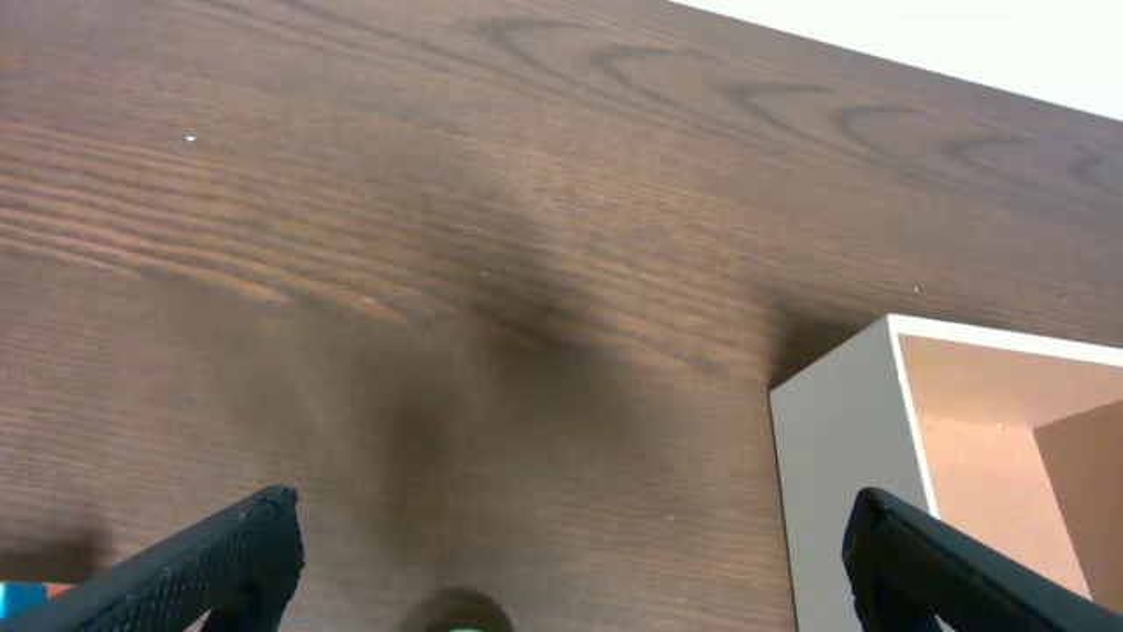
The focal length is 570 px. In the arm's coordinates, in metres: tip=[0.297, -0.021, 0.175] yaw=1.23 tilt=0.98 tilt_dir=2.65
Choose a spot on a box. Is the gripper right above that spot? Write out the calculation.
Box: pixel (960, 415)
Going straight down, the gripper lands at: (471, 590)
Error right in the image: about 0.284 m
Error up in the image: about 0.100 m
Image right, in the arm's axes = (cos(yaw), sin(yaw)) = (cos(1.23), sin(1.23)) = (0.334, 0.942)
Image up, in the arm's axes = (-sin(yaw), cos(yaw)) = (-0.942, 0.334)
Move = error right * image right + error up * image up = 0.284 * (0.334, 0.942) + 0.100 * (-0.942, 0.334) = (0.001, 0.301) m
New position = tip + move = (0.297, -0.021) + (0.001, 0.301) = (0.298, 0.280) m
Length of the move = sqrt(0.001^2 + 0.301^2) = 0.301 m
Lined up (within 0.02 m)? 0.301 >= 0.02, so no
